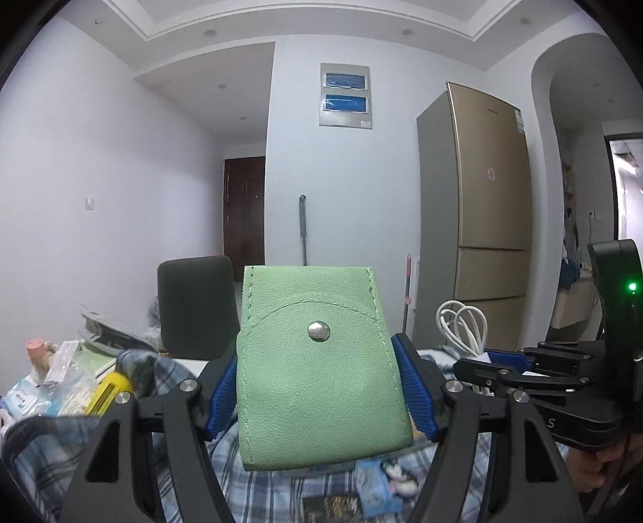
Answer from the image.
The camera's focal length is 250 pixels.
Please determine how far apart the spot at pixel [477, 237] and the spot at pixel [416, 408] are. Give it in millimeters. Approx. 1134 mm
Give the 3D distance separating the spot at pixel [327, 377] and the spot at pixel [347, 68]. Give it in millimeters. Approx. 1801 mm
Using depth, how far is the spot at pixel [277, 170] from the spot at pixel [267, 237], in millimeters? Approx. 406 mm
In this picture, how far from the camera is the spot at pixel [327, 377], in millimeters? Approx. 87 mm
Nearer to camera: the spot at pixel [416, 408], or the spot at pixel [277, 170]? The spot at pixel [416, 408]
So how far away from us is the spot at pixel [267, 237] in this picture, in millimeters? Approx. 1433 mm
